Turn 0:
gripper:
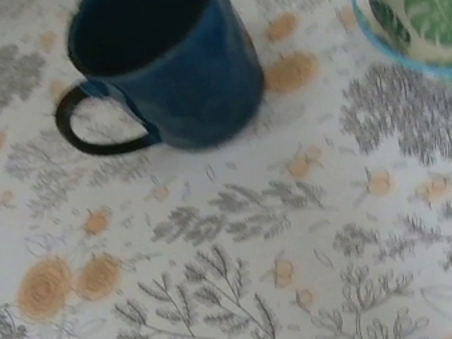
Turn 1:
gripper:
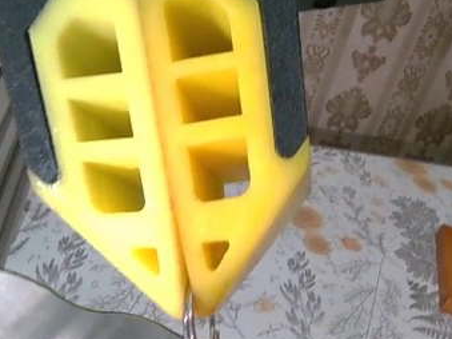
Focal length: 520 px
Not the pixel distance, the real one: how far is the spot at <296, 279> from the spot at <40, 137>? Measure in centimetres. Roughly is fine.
40
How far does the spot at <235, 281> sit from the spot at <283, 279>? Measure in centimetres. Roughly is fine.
38
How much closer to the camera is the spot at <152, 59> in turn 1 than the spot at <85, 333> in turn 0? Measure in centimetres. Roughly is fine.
22
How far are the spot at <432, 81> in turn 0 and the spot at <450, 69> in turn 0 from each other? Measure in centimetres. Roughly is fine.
7
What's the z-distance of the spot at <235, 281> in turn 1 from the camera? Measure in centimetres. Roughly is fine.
10
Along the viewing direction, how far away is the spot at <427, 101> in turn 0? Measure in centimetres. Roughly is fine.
28
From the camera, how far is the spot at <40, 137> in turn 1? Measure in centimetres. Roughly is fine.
9
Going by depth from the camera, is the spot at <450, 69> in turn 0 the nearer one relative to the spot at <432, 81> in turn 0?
Yes.
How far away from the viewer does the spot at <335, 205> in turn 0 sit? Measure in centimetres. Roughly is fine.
28
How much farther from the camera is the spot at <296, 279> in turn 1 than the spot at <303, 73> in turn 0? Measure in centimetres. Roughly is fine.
14
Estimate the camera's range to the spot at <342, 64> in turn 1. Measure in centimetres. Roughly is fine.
70
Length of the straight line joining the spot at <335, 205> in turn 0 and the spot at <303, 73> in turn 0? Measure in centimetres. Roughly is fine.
9
